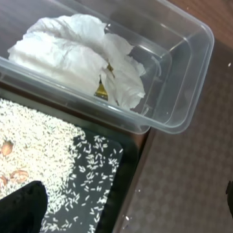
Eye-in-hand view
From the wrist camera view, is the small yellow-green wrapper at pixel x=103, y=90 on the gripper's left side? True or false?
True.
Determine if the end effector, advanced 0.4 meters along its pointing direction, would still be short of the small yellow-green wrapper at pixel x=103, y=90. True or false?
False.
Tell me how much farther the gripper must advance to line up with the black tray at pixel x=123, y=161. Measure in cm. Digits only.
17
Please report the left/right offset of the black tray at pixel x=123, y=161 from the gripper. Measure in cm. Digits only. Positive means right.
-2
